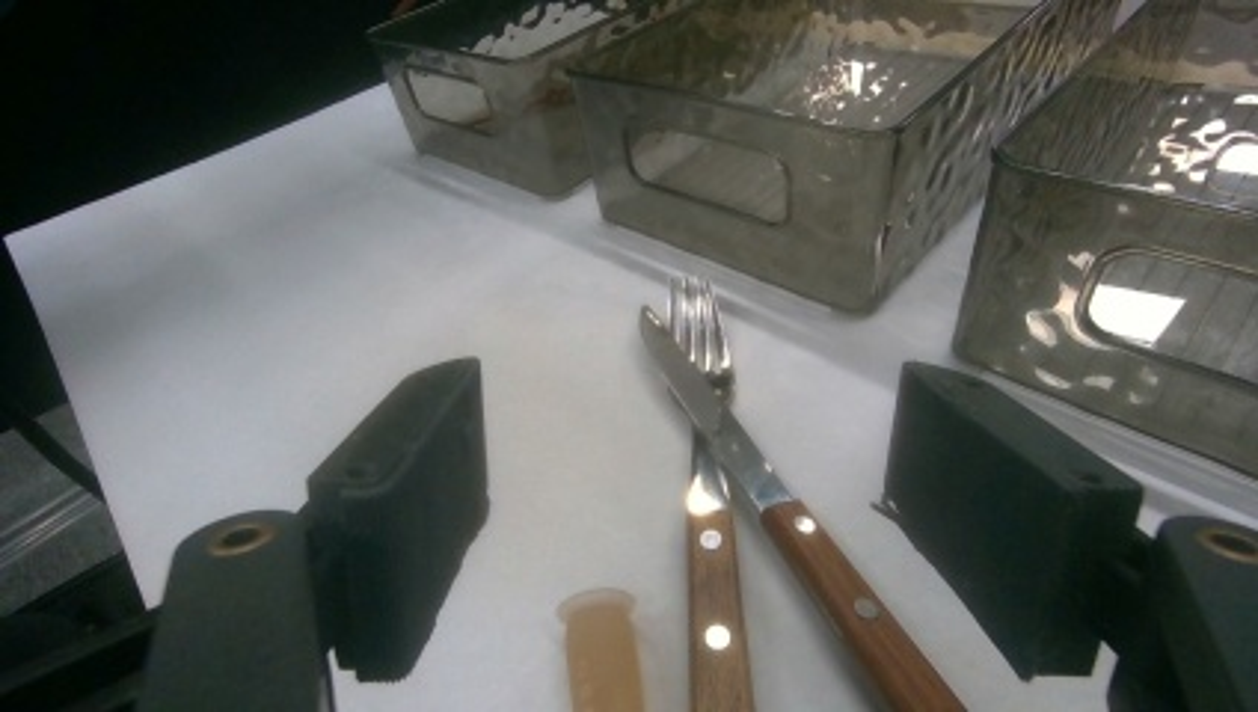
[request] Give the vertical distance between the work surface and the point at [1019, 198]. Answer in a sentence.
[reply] Its height is 6.9 cm.
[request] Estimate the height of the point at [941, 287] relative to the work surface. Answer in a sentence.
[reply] Its height is 0.0 cm.
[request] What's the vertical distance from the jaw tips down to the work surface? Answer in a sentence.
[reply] I'd estimate 9.2 cm.
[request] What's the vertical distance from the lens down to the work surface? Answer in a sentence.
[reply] It's 17.4 cm up.
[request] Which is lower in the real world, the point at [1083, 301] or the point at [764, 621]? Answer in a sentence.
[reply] It's the point at [764, 621].
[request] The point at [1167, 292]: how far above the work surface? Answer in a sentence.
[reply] It's 3.2 cm up.
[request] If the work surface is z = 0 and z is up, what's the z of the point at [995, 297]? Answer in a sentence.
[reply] It's 3.4 cm up.
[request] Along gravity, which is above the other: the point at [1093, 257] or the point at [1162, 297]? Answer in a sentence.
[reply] The point at [1093, 257] is higher.
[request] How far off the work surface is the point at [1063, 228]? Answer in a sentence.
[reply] It's 6.4 cm up.
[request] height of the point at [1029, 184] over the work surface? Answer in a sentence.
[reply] Its height is 7.4 cm.
